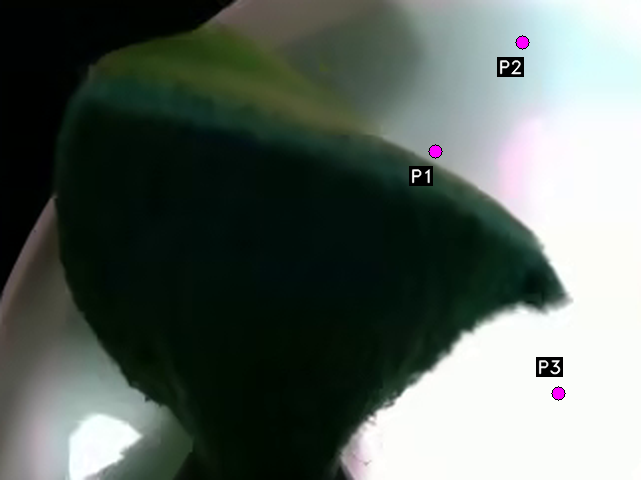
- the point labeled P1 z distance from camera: 115 mm
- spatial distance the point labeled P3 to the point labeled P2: 72 mm
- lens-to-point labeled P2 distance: 113 mm
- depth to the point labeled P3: 139 mm
